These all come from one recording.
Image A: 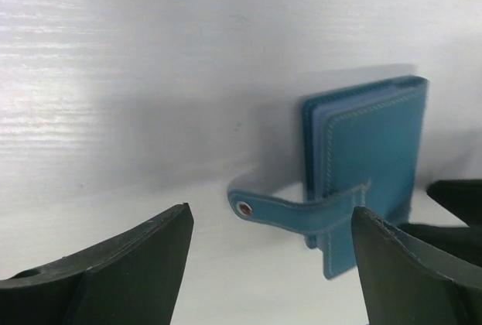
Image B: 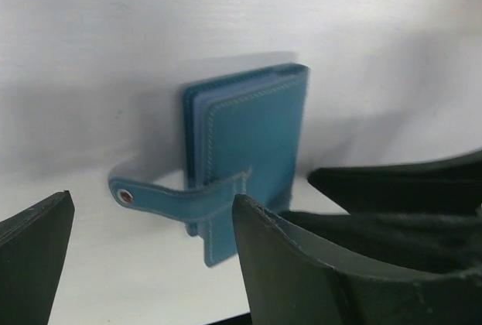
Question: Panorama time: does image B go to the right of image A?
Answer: yes

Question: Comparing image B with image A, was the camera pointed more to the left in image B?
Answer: no

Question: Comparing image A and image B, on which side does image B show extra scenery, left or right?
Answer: right

